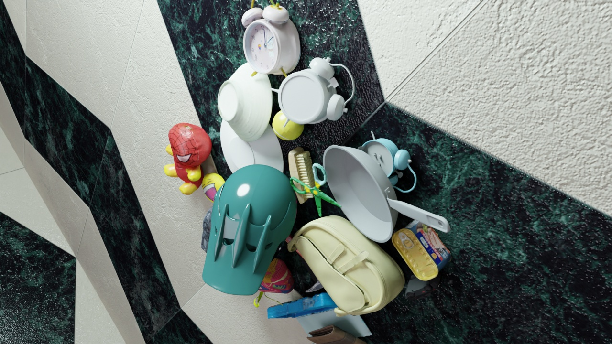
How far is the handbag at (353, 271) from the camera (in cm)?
90.2
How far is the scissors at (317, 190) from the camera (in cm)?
89.3
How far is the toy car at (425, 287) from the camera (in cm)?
82.2
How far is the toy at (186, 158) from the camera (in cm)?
119.6
